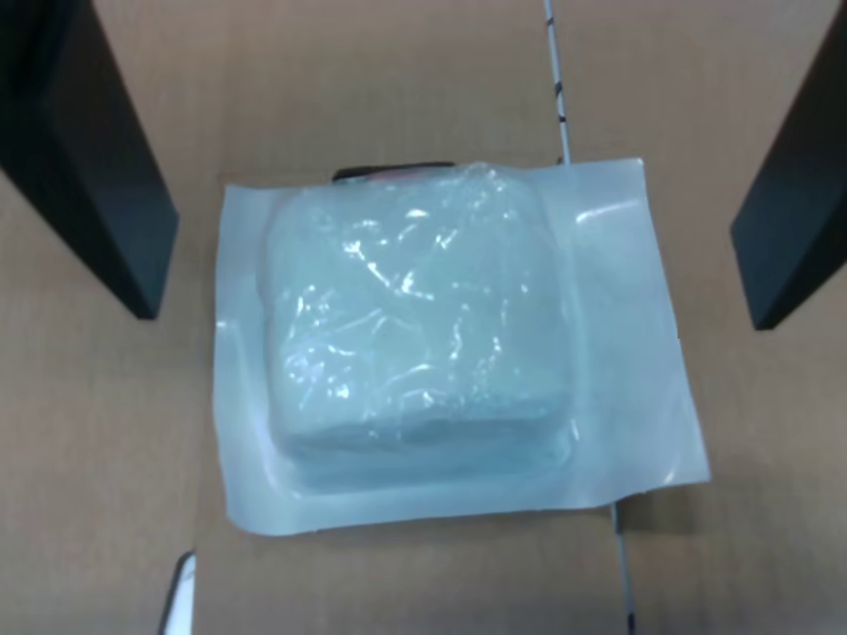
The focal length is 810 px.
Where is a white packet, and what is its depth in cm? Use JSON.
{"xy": [610, 406], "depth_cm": 15.3}
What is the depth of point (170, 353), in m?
0.164
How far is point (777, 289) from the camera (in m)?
0.110
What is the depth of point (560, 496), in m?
0.148
